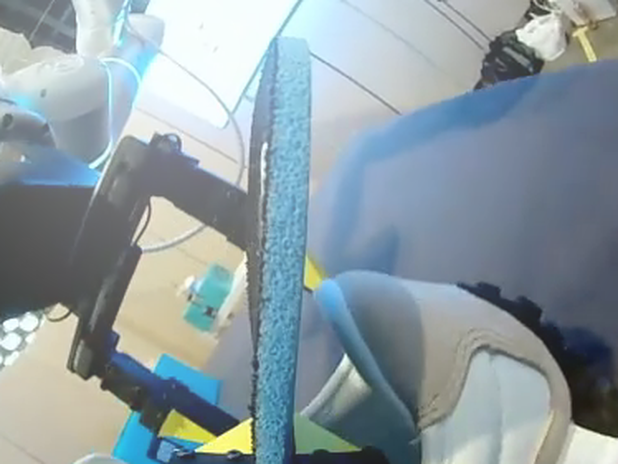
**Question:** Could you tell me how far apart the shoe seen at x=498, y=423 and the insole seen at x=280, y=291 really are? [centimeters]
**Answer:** 6.1

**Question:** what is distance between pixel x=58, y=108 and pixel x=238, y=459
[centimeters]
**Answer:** 28.9

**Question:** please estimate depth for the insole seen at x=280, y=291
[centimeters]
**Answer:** 5.9

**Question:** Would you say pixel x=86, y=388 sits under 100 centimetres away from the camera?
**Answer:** no

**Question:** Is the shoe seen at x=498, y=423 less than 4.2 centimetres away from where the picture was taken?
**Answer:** no

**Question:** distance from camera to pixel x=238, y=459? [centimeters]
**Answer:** 7.1

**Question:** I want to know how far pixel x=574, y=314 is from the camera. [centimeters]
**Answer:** 13.1

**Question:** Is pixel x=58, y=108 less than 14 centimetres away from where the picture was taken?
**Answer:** no

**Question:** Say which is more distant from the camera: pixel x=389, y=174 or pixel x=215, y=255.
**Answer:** pixel x=215, y=255

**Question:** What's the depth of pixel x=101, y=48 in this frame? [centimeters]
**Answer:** 45.7

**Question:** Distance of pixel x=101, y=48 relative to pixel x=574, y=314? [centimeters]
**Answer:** 67.4

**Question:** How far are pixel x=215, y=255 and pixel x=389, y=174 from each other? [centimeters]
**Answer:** 197.7

